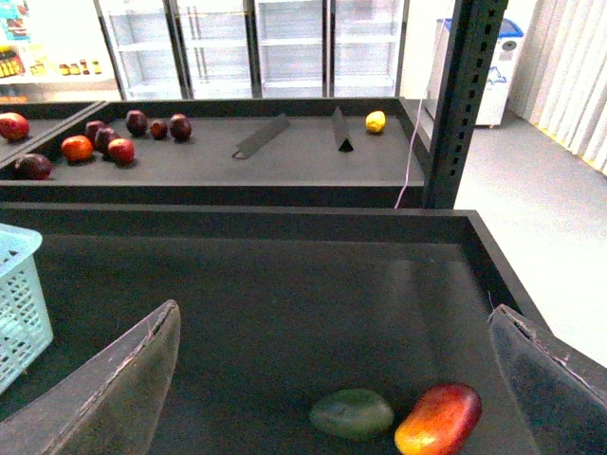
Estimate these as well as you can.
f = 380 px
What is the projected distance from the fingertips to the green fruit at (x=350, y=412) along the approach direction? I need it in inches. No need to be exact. 8 in
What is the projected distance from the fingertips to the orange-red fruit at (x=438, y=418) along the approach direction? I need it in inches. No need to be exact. 8 in
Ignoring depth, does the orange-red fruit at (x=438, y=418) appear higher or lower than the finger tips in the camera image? lower
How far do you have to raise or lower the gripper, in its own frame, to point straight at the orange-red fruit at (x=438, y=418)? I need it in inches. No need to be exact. down by 14 in
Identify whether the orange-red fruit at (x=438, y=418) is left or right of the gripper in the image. right
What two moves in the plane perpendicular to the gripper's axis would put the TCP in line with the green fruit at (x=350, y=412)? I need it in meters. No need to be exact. right by 0.05 m and down by 0.35 m
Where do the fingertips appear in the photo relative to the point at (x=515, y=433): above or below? above
